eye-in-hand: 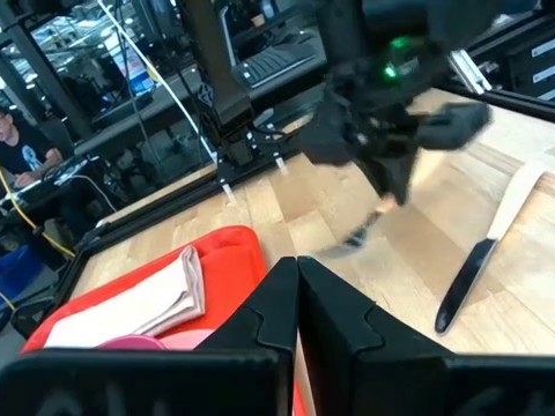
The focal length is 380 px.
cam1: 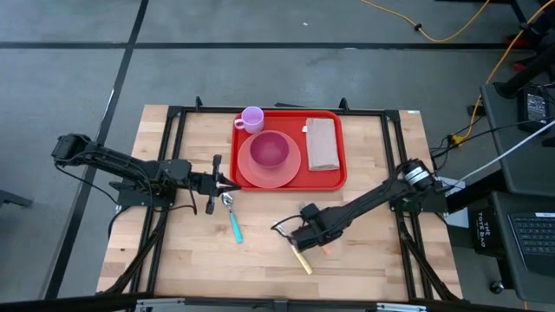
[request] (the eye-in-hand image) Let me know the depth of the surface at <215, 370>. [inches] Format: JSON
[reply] {"result_in": 1.4}
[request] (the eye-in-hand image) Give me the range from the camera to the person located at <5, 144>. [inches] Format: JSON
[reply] {"result_in": 91.9}
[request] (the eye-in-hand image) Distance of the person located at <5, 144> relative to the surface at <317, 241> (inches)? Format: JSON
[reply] {"result_in": 105.7}
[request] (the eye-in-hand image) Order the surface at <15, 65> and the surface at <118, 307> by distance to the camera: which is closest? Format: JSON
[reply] {"result": "surface at <118, 307>"}
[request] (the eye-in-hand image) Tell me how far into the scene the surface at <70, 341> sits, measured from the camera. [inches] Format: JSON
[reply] {"result_in": 17.9}
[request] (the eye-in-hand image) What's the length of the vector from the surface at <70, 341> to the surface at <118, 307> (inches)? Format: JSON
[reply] {"result_in": 2.8}
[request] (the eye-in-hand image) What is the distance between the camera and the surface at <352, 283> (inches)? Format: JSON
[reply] {"result_in": 14.5}
